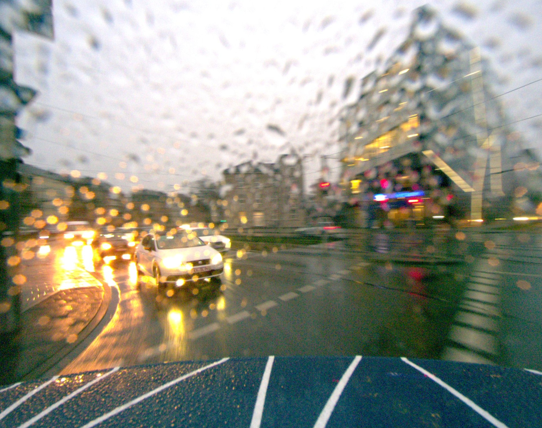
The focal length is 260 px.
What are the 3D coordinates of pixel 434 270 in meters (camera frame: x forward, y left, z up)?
(7.69, -4.93, -1.70)

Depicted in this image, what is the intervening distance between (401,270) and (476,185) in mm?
39359

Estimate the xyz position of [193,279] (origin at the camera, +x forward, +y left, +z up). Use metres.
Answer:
(6.48, 1.97, -1.69)

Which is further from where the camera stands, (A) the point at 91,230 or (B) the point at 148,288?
(A) the point at 91,230

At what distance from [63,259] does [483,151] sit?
53806mm

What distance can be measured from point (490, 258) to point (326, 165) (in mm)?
7119

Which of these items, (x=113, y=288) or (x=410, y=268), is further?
(x=410, y=268)

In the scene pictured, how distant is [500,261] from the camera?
8683 millimetres

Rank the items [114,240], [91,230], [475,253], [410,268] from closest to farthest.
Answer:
[410,268]
[475,253]
[114,240]
[91,230]

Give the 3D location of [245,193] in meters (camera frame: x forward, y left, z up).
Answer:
(55.49, 5.60, 4.31)

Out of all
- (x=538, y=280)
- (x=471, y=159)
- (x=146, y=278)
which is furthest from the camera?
(x=471, y=159)

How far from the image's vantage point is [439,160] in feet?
88.1

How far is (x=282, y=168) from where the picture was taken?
180 feet

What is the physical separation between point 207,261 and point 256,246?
9.95 metres

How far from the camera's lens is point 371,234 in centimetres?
2587

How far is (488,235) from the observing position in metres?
22.4

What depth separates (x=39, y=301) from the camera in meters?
6.05

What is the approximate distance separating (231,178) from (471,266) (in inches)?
1991

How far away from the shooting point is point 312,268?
29.1ft

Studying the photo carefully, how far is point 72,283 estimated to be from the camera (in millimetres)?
8003

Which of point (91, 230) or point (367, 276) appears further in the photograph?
point (91, 230)

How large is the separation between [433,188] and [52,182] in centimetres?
9519

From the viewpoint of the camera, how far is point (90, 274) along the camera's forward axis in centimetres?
989
